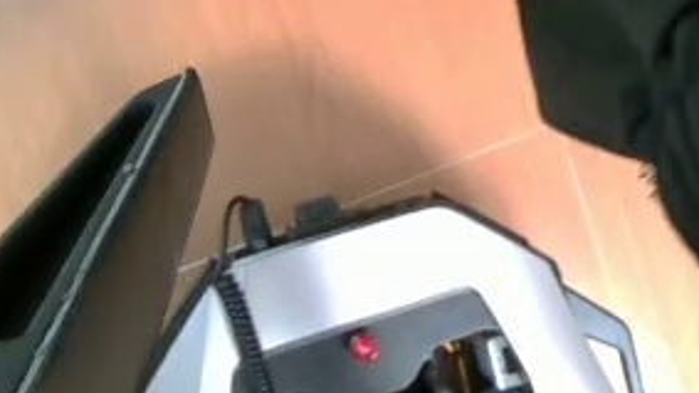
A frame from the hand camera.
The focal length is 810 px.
Query: Which of these is closer to the viewer: pixel column 248, row 367 or pixel column 398, row 75?
Result: pixel column 248, row 367
Query: From where the camera stands, is pixel column 169, row 43 or pixel column 319, row 295 closer?
Result: pixel column 319, row 295
Query: please estimate depth for pixel column 305, row 186
Result: ~111.4 centimetres
Query: Looking at this photo, is pixel column 332, row 357 farther from the camera than pixel column 371, row 28? Yes or no?
Result: no
Query: Not the pixel distance, the real one: how far is pixel column 398, row 75 from pixel column 305, row 186?
Result: ~19.9 centimetres
